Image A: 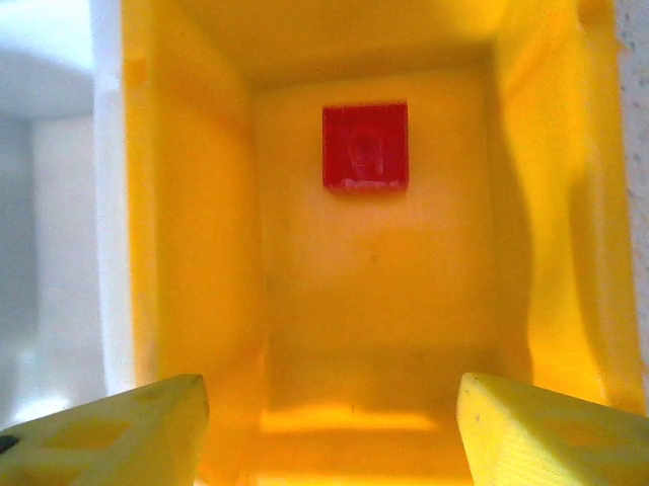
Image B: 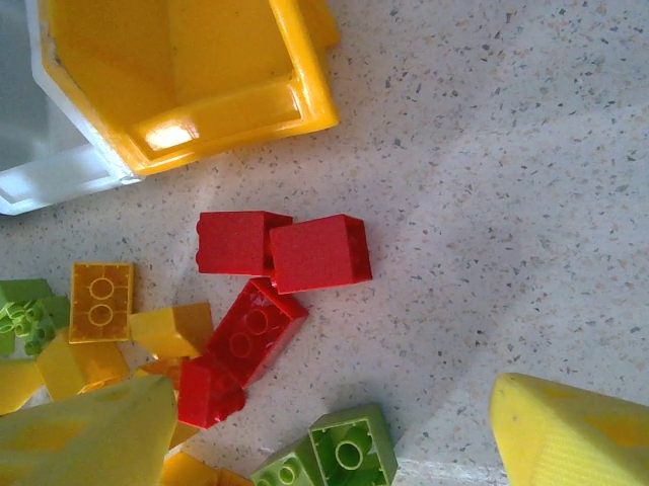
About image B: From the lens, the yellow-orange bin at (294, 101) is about 17.7 centimeters away.
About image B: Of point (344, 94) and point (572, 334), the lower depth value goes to point (572, 334).
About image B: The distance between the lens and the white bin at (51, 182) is 23.8 centimeters.
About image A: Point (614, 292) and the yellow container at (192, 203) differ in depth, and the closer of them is point (614, 292).
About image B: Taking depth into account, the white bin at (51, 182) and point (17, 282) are 9.0 centimeters apart.
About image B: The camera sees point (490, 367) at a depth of 18.1 centimeters.
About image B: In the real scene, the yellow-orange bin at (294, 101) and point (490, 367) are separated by 15.1 centimeters, point to point.
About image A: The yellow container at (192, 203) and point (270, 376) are 8.9 centimeters apart.
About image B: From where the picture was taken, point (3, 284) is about 26.8 centimeters away.
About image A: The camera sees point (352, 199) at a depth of 17.0 centimeters.
